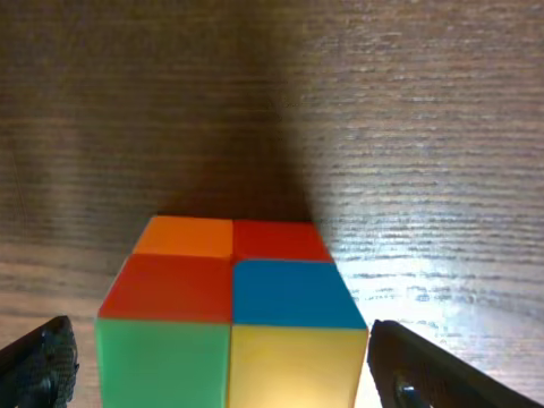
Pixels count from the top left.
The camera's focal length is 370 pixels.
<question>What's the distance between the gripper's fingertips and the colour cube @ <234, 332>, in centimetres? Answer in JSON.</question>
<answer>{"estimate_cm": 3.1}</answer>
